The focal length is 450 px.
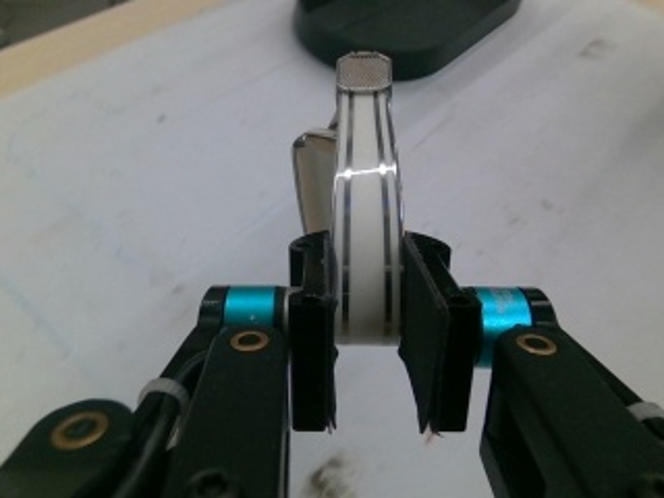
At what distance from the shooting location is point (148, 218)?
0.891 feet

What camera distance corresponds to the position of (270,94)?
0.35 meters

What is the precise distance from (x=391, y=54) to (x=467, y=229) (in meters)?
0.17

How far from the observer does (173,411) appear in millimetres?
63

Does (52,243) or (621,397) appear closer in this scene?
(621,397)

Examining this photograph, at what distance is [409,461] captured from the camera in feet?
0.70

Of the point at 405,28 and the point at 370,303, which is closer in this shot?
the point at 370,303

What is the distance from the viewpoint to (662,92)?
0.42m

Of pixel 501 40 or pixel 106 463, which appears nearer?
pixel 106 463

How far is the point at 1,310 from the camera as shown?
0.23m

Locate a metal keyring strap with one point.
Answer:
[364, 196]

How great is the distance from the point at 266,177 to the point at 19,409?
0.19 meters

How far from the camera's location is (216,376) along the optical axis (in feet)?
0.21

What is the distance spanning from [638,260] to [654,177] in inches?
3.59

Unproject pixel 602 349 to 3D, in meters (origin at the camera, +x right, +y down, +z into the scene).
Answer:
(0.156, 0.058, 0.261)

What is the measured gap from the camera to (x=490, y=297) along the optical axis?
83 millimetres

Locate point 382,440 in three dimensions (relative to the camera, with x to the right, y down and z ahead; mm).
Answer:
(25, 93, 218)

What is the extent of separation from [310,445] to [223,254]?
0.12 metres
